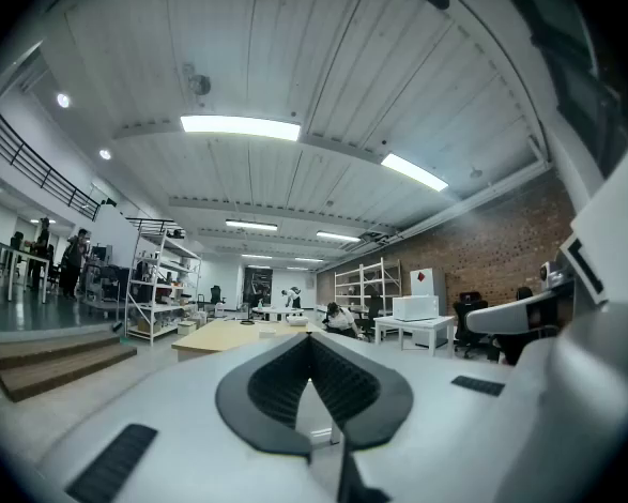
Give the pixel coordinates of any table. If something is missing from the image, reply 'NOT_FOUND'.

(223, 338)

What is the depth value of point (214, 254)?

Roughly 5.14 m

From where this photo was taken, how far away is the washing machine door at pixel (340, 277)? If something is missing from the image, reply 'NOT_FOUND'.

NOT_FOUND

